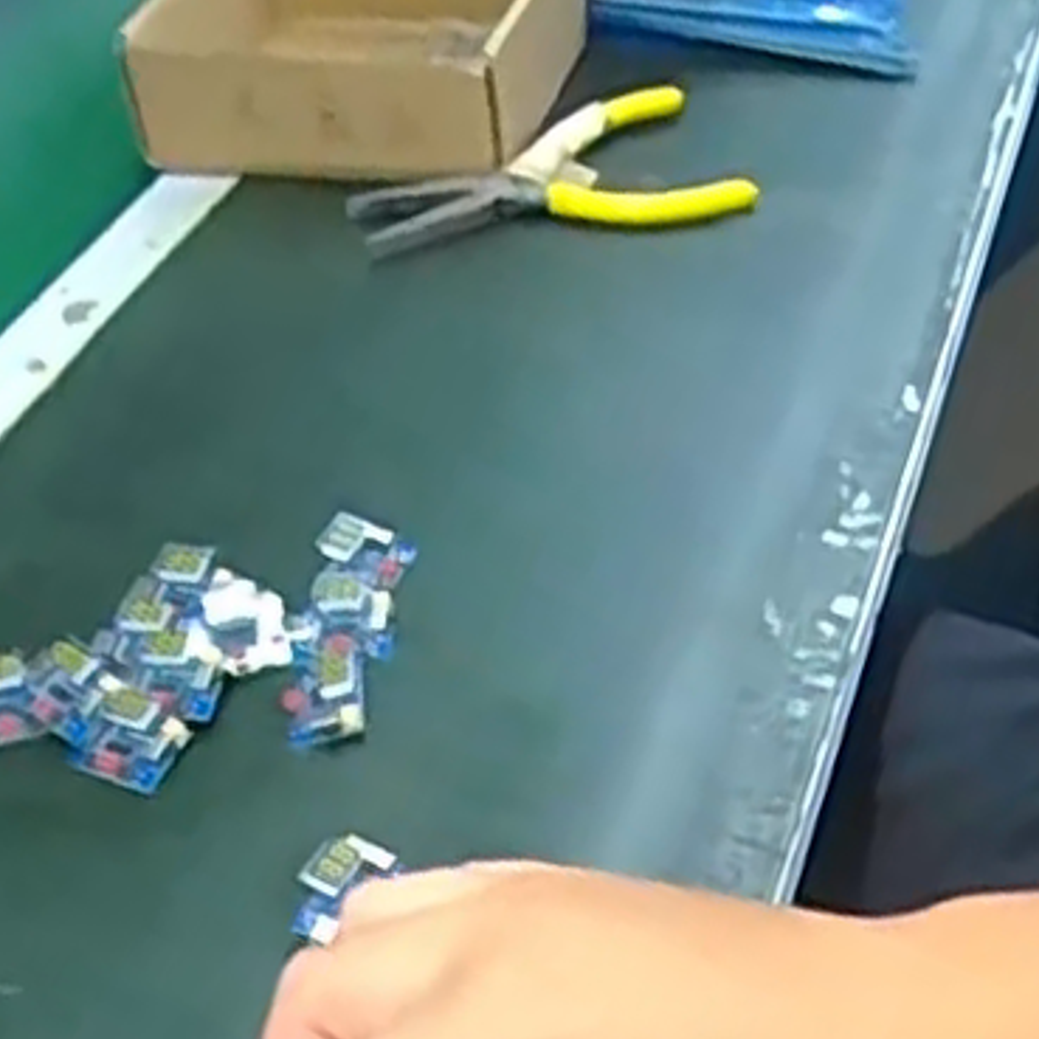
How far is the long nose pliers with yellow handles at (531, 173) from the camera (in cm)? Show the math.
Edge pixels: (370, 252), (749, 178)
True size ≈ 15.4 cm
Apparent size = √((749 - 370)² + (252 - 178)²) = 386 px
Focal length ≈ 1680 px
Distance = focal length · true size / apparent size = 1680 · 15.4 / 386 = 67.0 cm
